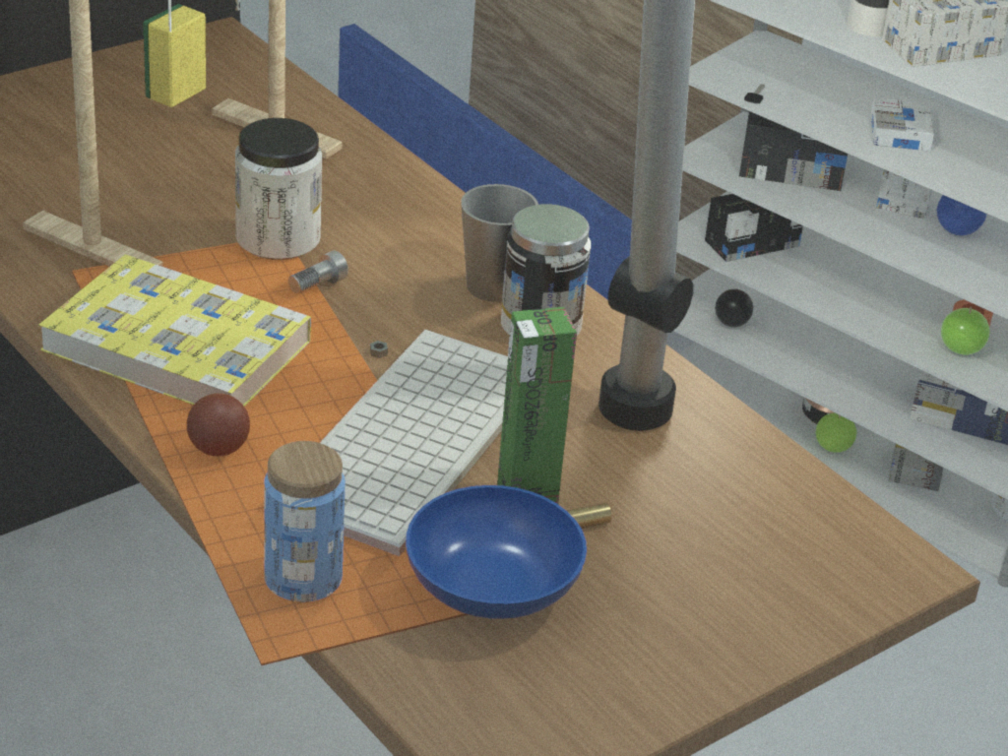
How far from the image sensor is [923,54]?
8.625ft

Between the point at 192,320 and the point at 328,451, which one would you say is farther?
the point at 192,320

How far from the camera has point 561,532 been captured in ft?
5.825

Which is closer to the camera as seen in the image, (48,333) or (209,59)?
(48,333)

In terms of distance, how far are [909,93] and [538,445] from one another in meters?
1.267

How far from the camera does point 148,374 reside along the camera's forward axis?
6.367 ft

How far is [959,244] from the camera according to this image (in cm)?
280.0

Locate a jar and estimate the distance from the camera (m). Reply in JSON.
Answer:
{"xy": [278, 188], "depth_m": 2.085}

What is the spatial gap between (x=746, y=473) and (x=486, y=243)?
1.183 ft

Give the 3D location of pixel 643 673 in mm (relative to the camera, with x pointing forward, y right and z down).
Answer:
(1688, 113, 240)

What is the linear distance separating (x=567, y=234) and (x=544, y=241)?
0.087 ft

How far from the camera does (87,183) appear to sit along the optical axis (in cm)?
207.6

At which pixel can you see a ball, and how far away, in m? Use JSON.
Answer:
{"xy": [218, 424], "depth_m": 1.837}

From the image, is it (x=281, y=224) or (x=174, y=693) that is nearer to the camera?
(x=281, y=224)

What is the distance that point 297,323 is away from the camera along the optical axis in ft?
6.562

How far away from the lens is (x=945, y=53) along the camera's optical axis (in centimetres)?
264.1

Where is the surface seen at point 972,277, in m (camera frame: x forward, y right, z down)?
(2.736, 0.616, -0.133)

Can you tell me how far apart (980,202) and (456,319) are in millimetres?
870

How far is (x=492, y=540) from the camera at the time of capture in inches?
70.59
